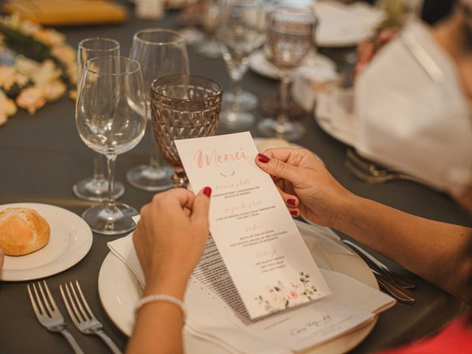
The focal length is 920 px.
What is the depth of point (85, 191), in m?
1.12
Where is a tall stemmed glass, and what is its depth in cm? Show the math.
Location: (110, 127)
Edge pixels: (109, 234), (112, 57)
Size in the image = √((112 - 109)² + (234 - 57)²) = 177 px
True size ≈ 19.7 cm
Depth = focal length × true size / size in the image = 920 × 19.7 / 177 = 102.4 cm
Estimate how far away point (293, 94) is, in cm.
147.7
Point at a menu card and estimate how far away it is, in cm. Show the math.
Location: (251, 225)
Edge pixels: (206, 138), (293, 306)
Size in the image = √((293 - 206)² + (306 - 138)²) = 189 px
True size ≈ 19.0 cm
Depth = focal length × true size / size in the image = 920 × 19.0 / 189 = 92.5 cm
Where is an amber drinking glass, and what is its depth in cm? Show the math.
Location: (184, 115)
Edge pixels: (175, 186), (192, 77)
Size in the image = √((192 - 175)² + (186 - 77)²) = 110 px
True size ≈ 12.5 cm
Depth = focal length × true size / size in the image = 920 × 12.5 / 110 = 104.5 cm
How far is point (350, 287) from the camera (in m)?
0.93
